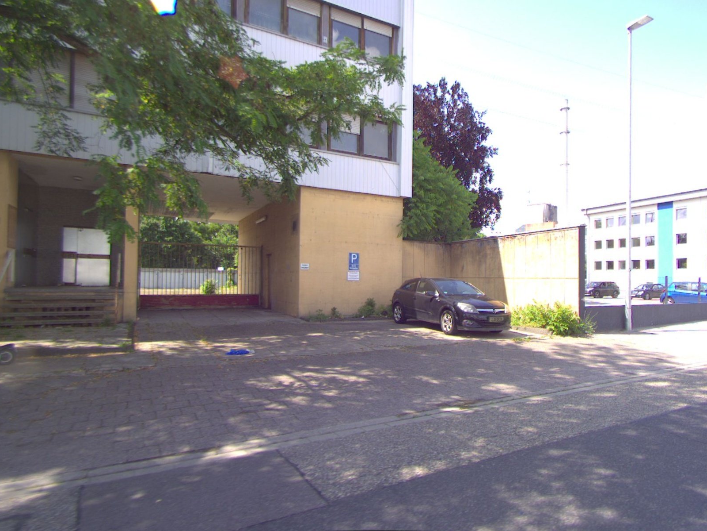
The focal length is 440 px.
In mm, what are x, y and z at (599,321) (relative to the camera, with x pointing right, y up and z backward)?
(6989, -1508, -11929)

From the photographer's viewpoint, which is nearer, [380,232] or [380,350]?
[380,350]

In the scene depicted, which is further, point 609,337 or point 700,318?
point 700,318

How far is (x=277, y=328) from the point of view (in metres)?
11.7

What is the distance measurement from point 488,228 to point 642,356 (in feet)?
73.9

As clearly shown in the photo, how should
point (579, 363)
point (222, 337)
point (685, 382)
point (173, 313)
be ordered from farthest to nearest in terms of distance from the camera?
1. point (173, 313)
2. point (222, 337)
3. point (579, 363)
4. point (685, 382)

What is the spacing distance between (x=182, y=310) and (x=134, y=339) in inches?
242

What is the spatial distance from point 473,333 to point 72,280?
45.3 feet

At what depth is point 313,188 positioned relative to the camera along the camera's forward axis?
576 inches

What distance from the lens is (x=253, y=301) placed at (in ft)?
61.1

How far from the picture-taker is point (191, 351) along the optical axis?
329 inches

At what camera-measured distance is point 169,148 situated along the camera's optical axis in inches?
243

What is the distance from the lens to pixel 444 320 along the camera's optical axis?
35.9 feet

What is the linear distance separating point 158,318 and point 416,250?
9139 millimetres

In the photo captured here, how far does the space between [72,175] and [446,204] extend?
41.0 feet

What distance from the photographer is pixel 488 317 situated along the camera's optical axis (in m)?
10.5

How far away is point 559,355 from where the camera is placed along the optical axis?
28.6 ft

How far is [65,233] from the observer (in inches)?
621

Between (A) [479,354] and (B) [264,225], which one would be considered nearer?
(A) [479,354]

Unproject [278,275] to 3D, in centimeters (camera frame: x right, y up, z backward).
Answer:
(-274, -35, -1618)

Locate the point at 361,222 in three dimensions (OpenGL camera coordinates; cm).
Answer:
(30, 145, -1535)

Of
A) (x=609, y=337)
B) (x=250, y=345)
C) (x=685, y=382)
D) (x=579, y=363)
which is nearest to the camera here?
(x=685, y=382)

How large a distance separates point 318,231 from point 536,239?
692cm
